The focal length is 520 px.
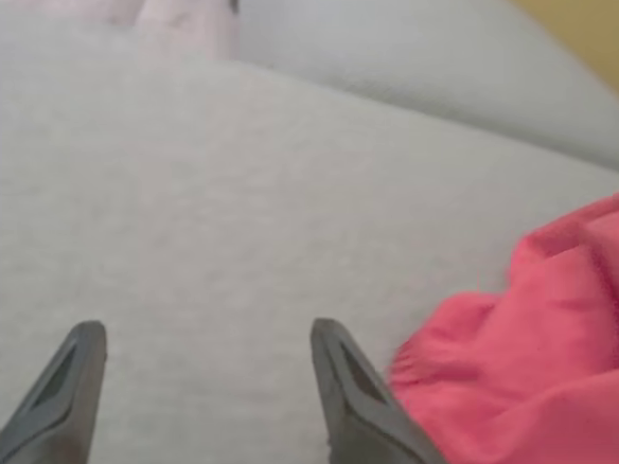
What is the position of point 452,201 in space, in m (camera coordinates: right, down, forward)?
(0.083, -0.017, 0.339)

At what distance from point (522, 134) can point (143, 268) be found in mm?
579

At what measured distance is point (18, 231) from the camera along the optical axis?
19.4 centimetres

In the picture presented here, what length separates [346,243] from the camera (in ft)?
0.875

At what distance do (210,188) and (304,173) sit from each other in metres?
0.064

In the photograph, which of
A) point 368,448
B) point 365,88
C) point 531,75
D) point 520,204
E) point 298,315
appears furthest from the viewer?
point 531,75

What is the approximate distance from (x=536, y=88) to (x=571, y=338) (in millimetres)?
596

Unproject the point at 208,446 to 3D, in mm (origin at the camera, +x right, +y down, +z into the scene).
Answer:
(-33, 71, 162)

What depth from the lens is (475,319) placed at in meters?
0.230

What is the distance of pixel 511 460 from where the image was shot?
16.3 centimetres

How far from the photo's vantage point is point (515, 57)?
79.0 cm

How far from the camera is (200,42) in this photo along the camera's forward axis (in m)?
1.416

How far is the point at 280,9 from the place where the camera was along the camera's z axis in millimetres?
889

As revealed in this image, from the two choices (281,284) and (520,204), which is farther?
(520,204)

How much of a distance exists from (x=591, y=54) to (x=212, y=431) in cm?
114.8

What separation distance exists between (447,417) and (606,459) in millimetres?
45

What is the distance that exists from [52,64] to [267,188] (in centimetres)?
15.8

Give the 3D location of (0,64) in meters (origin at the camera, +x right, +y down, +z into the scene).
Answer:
(-0.179, -0.100, 0.286)

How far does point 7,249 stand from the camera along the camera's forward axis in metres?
0.185

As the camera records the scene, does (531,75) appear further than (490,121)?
Yes

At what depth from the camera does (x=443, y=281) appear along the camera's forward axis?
0.272 m

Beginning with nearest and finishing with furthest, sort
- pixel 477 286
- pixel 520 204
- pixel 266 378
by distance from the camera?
pixel 266 378 → pixel 477 286 → pixel 520 204

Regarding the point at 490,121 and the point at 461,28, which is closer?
the point at 490,121
